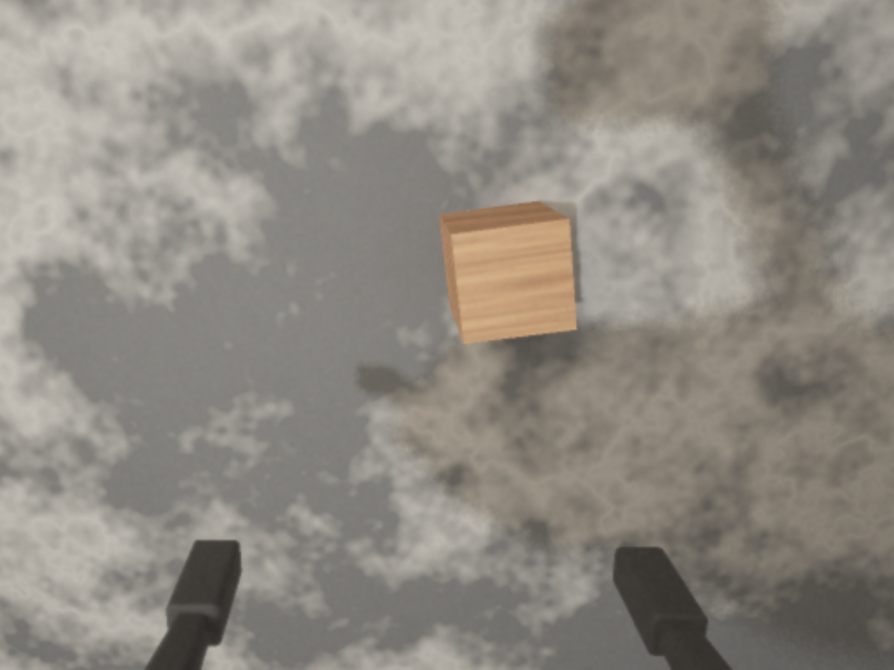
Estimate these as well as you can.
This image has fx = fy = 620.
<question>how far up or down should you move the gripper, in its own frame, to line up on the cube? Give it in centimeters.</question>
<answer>up 4.0</answer>
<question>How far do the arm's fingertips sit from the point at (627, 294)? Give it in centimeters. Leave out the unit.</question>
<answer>14.6</answer>
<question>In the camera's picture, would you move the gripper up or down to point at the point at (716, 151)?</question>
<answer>up</answer>
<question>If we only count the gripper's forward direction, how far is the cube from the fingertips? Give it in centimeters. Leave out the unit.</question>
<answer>8.1</answer>
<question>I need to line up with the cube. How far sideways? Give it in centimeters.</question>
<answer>right 3.1</answer>
